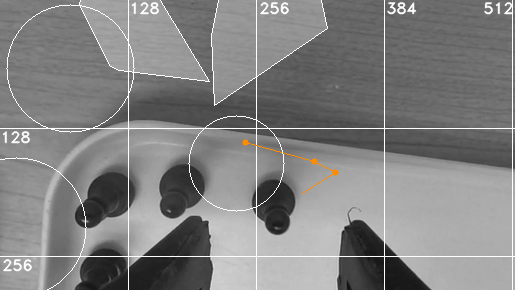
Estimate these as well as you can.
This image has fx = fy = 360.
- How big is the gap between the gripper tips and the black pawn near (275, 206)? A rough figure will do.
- 25 mm
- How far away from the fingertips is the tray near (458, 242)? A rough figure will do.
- 87 mm
